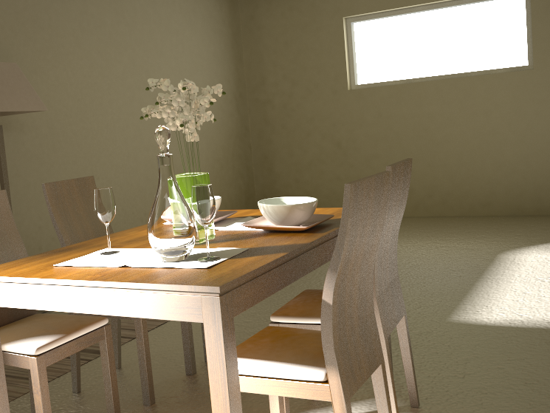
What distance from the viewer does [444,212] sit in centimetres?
747

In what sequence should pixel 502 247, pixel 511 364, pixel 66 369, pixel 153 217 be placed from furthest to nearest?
pixel 502 247
pixel 66 369
pixel 511 364
pixel 153 217

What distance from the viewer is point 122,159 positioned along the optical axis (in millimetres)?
6176

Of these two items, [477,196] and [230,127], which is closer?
[477,196]

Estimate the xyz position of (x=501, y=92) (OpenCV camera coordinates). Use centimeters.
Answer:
(240, -121, 701)

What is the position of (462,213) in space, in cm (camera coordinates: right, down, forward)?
(209, 8, 739)

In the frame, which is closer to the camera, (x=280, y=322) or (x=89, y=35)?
(x=280, y=322)

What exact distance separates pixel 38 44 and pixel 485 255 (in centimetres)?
402

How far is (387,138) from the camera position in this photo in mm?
7634

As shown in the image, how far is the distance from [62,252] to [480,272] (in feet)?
10.9

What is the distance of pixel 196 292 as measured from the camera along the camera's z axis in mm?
1737

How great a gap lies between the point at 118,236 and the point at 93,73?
354 centimetres

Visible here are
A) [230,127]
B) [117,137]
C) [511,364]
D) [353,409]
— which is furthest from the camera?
[230,127]

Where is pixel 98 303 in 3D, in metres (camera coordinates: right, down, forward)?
(-0.51, 0.28, 1.89)

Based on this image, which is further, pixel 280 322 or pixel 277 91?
pixel 277 91

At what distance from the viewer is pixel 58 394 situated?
3134 millimetres

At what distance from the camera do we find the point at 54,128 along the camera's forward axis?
213 inches

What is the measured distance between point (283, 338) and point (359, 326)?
10.9 inches

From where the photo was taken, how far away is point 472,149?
23.7 ft

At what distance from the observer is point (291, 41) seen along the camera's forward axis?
7982mm

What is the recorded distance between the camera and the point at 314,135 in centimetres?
804

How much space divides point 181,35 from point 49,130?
2.29m

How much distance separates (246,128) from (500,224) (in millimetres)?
3326
